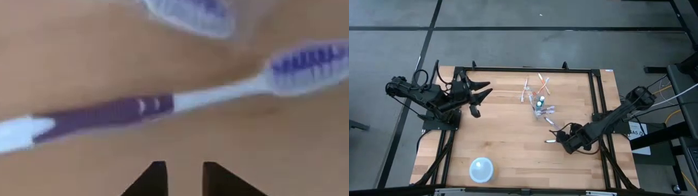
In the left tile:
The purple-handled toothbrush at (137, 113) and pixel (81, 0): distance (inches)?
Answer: 1.8 in
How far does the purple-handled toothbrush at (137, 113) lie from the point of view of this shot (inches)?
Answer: 5.2 in
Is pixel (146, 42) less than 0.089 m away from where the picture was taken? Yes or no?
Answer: no
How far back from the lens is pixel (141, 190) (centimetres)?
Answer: 8.0 cm
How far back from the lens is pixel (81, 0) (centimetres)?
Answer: 12.3 cm
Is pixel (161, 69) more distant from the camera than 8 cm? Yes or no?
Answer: yes
